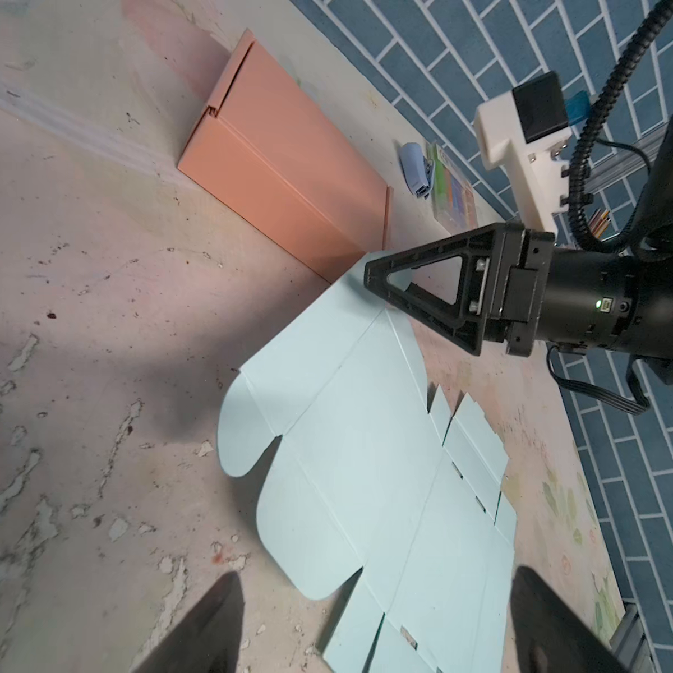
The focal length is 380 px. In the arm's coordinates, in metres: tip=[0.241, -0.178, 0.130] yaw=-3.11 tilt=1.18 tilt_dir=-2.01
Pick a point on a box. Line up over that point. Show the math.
Box: pixel (267, 155)
Spot straight below the gripper: (164, 592)
Gap right in the image ≈ -0.015 m (measured parallel to the ground, though from here the point appears right of the landing spot)
Gap up in the image ≈ 0.221 m
Image right, in the arm's axes = (cos(yaw), sin(yaw)) = (cos(-3.11), sin(-3.11)) = (-1.000, -0.032)
Image up, in the arm's axes = (-sin(yaw), cos(yaw)) = (0.032, -1.000)
Move = gap right * image right + gap up * image up = -0.015 * (-1.000, -0.032) + 0.221 * (0.032, -1.000) = (0.022, -0.221) m
Target = tip + move = (0.241, -0.178) + (0.022, -0.221) = (0.263, -0.399) m
Length of the move = sqrt(0.022^2 + (-0.221)^2) = 0.222 m
Lined up before the move (within 0.02 m)? 0.222 >= 0.02, so no
